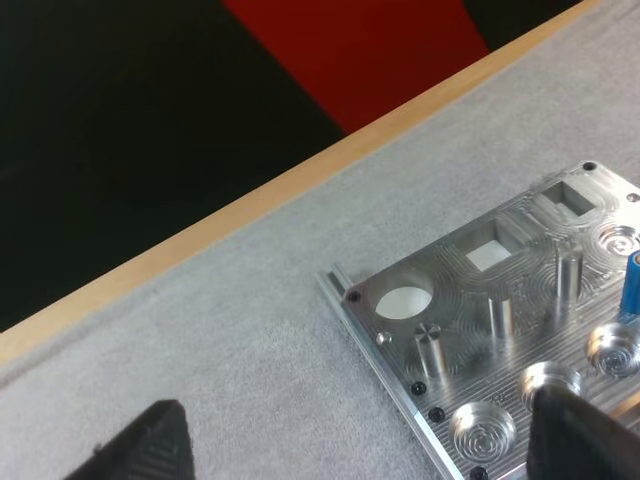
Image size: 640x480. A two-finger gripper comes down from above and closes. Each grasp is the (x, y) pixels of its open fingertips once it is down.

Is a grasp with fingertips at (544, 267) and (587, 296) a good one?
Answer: Yes

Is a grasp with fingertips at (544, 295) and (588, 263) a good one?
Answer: Yes

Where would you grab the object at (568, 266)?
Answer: [[537, 277], [597, 281]]

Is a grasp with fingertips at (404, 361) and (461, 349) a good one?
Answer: Yes

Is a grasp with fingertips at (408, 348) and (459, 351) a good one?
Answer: Yes

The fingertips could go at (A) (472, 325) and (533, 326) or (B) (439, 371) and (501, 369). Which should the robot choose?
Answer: A

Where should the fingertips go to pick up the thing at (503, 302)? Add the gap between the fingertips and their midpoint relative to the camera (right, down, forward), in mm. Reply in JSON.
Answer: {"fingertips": [[462, 322], [543, 322]], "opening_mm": 52, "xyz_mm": [115, 48, 415]}

